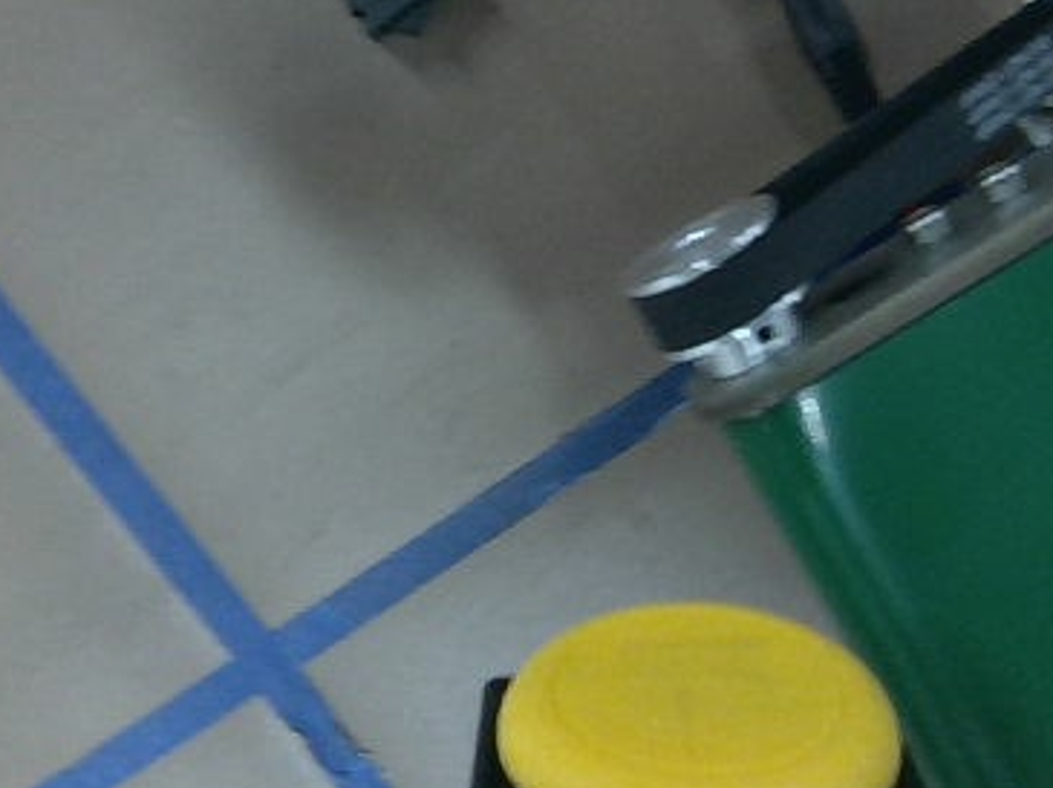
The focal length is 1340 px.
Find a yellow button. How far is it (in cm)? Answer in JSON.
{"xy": [702, 737], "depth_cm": 13.2}
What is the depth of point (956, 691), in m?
0.224
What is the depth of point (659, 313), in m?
0.215
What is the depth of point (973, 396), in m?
0.216
